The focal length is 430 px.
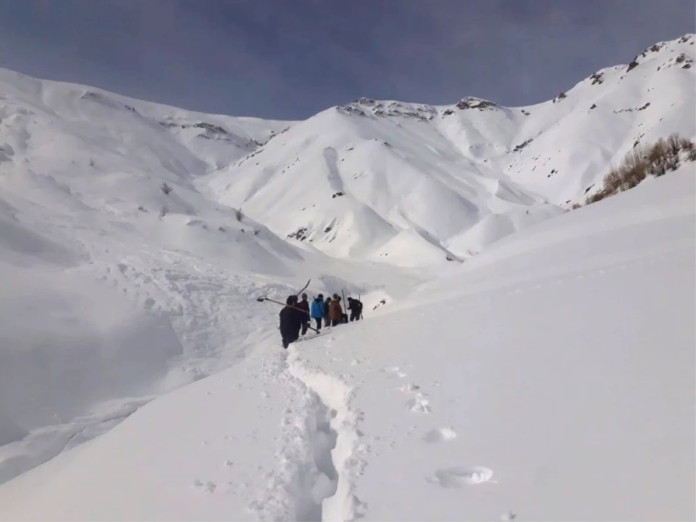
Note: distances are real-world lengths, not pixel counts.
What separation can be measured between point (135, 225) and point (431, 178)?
6208cm

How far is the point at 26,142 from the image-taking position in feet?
168

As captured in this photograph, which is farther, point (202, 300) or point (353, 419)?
point (202, 300)

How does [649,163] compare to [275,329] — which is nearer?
[275,329]

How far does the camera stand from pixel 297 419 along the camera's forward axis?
508cm

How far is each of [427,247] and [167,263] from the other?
108 ft

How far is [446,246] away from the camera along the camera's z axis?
196 feet

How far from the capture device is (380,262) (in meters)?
43.6

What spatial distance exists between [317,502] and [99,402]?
22.5 feet

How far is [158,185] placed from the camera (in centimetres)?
3503

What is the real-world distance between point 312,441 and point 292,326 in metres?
6.25

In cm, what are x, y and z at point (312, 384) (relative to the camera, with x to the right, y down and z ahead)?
(-55, 193, 667)

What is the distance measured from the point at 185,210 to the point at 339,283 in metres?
13.3

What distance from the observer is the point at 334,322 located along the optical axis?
1320cm

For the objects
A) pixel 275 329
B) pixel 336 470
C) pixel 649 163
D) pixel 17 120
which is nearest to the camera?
pixel 336 470

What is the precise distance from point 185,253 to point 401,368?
57.0ft

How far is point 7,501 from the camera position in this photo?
4719mm

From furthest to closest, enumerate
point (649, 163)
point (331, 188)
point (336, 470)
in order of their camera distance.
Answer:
point (331, 188), point (649, 163), point (336, 470)

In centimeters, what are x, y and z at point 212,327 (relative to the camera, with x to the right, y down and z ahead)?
(-418, 205, 1319)

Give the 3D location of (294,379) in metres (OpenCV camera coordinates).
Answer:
(-0.90, 1.97, 7.12)

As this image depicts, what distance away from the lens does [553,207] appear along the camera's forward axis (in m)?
65.1

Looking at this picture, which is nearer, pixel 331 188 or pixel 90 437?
pixel 90 437

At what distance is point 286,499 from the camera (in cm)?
341
